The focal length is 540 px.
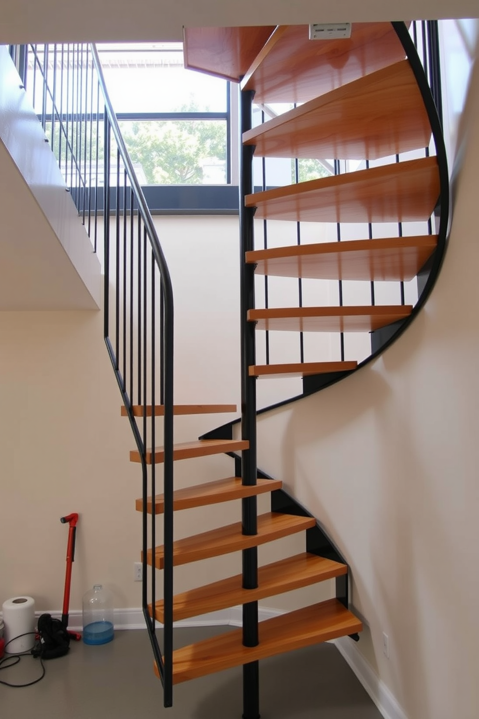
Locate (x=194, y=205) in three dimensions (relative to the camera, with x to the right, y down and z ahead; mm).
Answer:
(-287, -989, 3475)

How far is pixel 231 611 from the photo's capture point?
3193 millimetres

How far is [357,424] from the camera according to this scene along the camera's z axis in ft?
8.39

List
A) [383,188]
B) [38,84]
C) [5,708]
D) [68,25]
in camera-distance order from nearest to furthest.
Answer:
1. [68,25]
2. [383,188]
3. [5,708]
4. [38,84]

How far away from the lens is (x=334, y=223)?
11.7ft

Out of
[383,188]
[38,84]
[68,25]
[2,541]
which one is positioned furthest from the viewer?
[38,84]

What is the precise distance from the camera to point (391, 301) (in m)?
2.69

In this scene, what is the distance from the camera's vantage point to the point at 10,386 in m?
3.32

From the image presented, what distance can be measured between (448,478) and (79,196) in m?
2.58

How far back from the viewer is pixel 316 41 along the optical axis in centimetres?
204

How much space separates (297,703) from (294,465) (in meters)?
1.16

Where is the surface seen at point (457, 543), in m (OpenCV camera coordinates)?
(0.71, 0.60, 1.75)

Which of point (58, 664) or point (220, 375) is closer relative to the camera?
point (58, 664)

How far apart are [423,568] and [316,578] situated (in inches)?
25.0

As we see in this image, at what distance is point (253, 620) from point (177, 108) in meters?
3.53

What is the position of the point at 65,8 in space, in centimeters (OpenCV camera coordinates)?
(-42, -85, 130)

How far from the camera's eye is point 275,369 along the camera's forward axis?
2328 mm

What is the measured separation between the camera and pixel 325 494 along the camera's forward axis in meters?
2.82

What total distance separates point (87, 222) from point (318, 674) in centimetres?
289

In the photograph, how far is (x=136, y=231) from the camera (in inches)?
134

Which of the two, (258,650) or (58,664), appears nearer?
(258,650)

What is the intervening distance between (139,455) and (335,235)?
1986 millimetres

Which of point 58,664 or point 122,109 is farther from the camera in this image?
point 122,109
